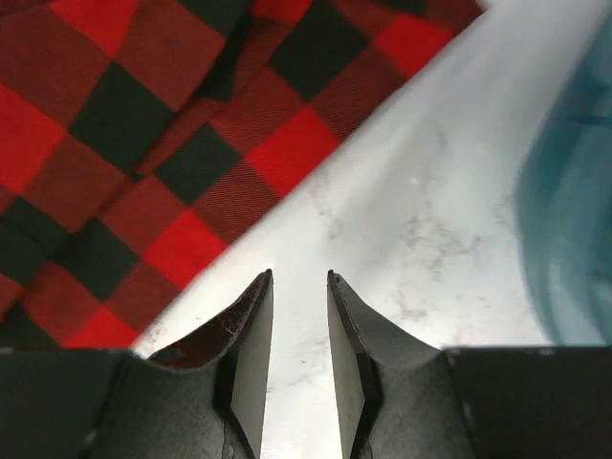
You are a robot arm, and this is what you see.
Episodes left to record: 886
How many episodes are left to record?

886 episodes

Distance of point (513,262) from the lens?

20.9 centimetres

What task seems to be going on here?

Possibly handling or folding cloth

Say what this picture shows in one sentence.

A gripper's two dark fingers are open above a white marbled surface, with a red and black checkered cloth on one side and a blue, translucent-looking object on the other.

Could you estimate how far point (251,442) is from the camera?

8.4 centimetres

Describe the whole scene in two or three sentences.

A red and black checkered cloth lies across the upper left of a white surface with grey marbling. A smooth, blurry blue object that looks translucent is at the right edge. Two dark gripper fingers reach in from the bottom with a gap between them.

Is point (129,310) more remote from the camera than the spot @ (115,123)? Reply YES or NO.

YES

